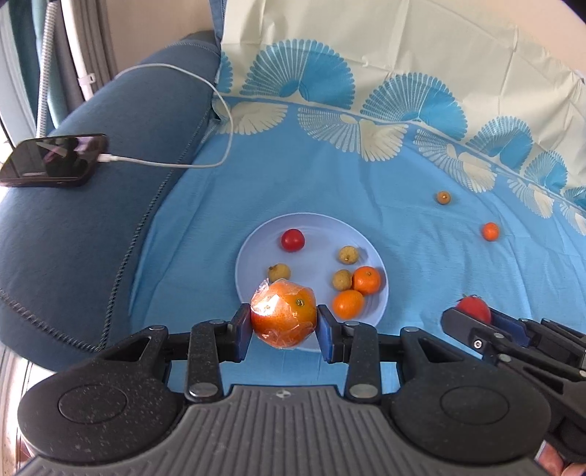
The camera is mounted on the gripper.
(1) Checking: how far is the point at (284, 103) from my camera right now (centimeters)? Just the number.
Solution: 57.6
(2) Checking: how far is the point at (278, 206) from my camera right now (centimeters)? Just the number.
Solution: 41.6
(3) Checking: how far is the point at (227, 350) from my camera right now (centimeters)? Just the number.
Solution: 9.8
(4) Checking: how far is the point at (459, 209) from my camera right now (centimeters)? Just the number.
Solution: 46.5
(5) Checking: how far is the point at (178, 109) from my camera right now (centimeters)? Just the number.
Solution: 38.4
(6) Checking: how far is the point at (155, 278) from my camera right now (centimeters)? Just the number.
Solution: 32.9
